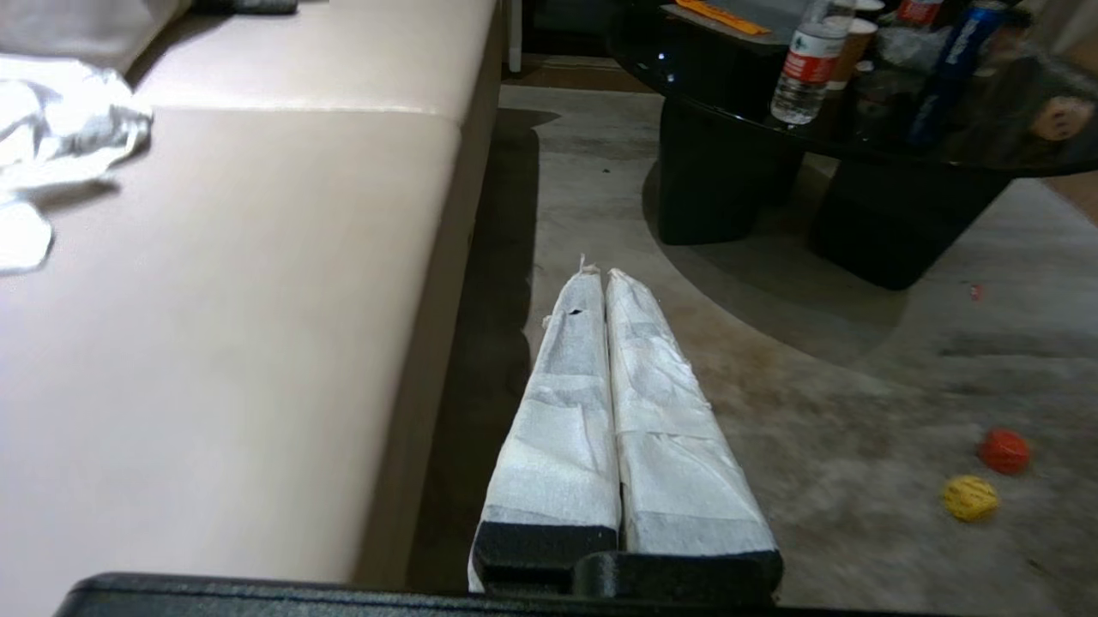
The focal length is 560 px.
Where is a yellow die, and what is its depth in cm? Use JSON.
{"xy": [971, 498], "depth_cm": 81.3}
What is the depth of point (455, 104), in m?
0.832
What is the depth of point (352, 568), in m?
0.343
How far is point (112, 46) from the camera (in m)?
0.785
